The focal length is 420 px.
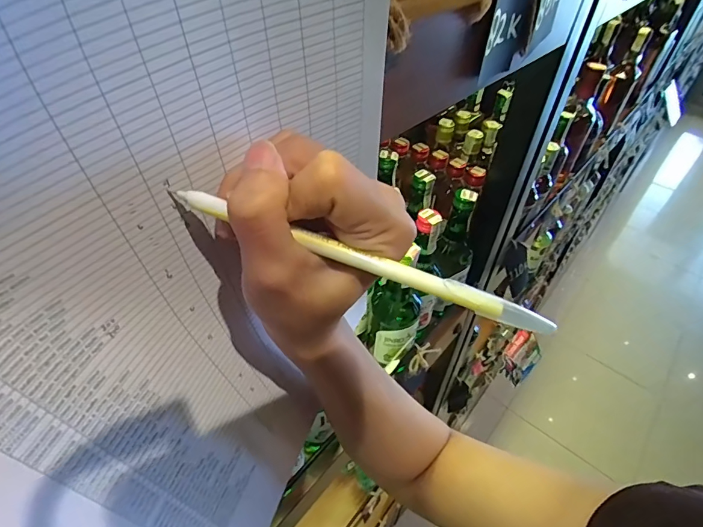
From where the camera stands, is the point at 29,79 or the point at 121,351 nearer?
the point at 29,79

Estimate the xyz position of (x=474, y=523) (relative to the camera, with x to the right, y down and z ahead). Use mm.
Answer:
(83, 174, 279)

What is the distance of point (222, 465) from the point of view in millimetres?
214

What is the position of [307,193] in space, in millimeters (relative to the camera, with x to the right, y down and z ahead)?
(-13, -22, 135)

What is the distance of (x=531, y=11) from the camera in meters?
0.296

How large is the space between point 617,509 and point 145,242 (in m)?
0.253

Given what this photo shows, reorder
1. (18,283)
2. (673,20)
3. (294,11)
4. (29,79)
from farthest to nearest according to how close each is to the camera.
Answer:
(673,20) → (294,11) → (18,283) → (29,79)

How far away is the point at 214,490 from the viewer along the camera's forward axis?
0.687 ft

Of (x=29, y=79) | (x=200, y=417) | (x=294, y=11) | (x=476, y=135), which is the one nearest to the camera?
(x=29, y=79)

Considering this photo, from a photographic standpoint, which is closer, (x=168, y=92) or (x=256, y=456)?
(x=168, y=92)

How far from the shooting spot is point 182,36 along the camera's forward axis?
12.6 cm

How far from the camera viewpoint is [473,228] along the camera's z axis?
622 mm

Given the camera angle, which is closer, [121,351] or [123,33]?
[123,33]

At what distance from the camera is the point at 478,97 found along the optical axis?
844mm

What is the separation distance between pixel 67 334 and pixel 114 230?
0.125 feet

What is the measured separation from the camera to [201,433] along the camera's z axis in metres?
0.200

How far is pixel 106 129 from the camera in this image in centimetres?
12.3

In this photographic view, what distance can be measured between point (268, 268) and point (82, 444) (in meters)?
0.090

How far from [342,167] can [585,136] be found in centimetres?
91.4

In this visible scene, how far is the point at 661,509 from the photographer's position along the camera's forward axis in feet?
0.663

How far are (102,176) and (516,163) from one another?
0.481 m

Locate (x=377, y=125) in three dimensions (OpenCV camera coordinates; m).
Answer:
(0.014, -0.069, 0.212)

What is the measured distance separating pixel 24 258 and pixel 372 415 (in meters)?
0.194
